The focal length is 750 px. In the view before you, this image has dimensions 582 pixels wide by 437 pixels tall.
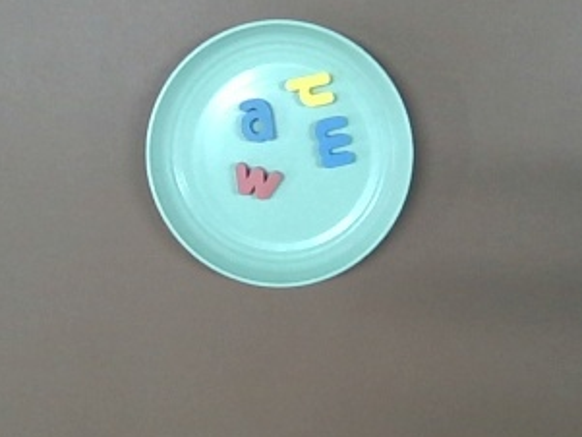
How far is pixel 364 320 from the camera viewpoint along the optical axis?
0.60 metres

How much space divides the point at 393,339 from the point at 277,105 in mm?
208

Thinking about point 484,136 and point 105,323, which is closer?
point 484,136

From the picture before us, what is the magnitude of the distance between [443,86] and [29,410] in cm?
43.1

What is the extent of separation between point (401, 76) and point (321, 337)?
0.707ft

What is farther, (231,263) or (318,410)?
(318,410)

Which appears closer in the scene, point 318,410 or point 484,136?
point 484,136

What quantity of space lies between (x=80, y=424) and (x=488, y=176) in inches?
15.41

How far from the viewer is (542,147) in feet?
1.88

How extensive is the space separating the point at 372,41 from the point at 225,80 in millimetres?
115

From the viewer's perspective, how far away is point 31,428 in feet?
2.07

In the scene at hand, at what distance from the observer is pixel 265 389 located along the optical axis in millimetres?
617

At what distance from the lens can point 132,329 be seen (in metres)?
0.61

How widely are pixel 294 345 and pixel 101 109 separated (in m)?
0.24

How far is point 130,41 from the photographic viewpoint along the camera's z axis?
572 mm

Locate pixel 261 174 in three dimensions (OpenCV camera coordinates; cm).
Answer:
(-2.3, -3.4, 58.0)

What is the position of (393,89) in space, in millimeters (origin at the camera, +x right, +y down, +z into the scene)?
(74, -93, 544)

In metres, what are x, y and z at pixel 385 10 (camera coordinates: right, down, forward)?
(0.071, -0.156, 0.561)

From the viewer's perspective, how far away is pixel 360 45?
1.857ft

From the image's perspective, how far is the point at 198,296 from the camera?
60.6cm

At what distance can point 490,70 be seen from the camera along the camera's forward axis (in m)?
0.57
